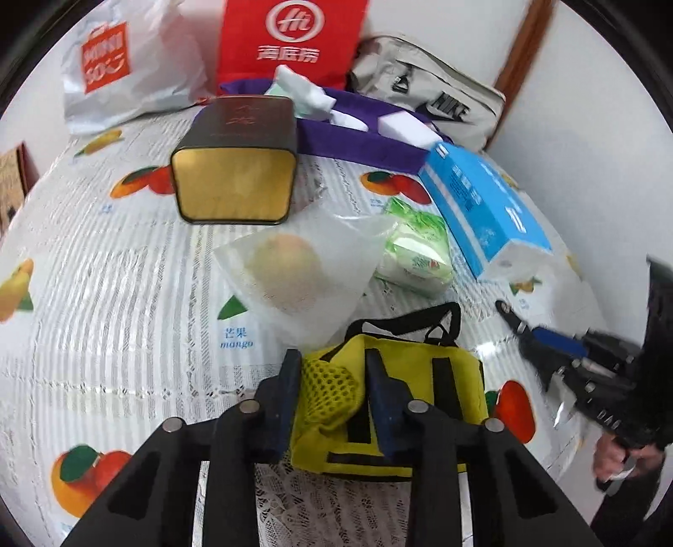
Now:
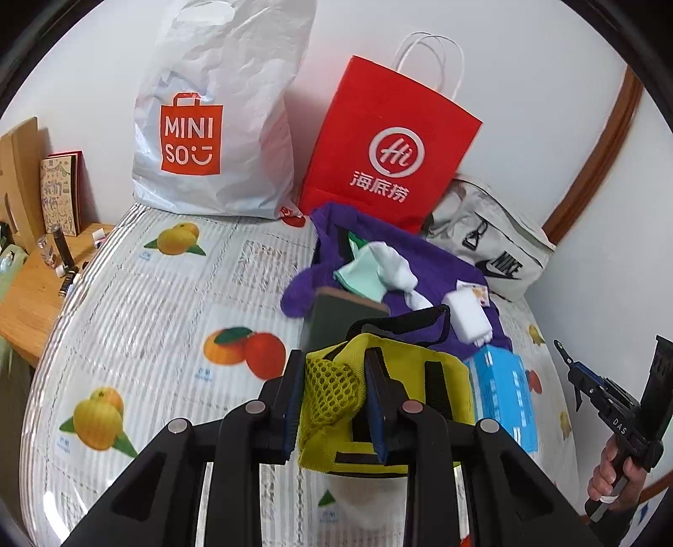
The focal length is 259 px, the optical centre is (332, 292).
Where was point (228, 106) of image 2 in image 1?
[131, 22]
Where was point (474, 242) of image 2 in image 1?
[405, 86]
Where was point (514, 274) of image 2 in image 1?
[463, 116]
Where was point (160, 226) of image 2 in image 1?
[88, 142]
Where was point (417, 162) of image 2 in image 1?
[318, 23]
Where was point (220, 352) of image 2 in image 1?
[125, 189]
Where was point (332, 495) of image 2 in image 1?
[243, 301]
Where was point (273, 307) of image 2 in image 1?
hidden
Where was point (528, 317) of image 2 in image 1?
[497, 168]
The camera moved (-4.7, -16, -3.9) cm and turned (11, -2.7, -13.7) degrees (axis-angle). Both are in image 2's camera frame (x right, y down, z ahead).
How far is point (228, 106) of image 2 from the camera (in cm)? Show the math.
Match in image 1: (131, 22)
Lens distortion: too large to triangulate
Depth ≈ 20.0 cm
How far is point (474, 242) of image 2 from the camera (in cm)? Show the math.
Match in image 1: (405, 86)
Lens distortion: too large to triangulate
Depth ≈ 43.1 cm
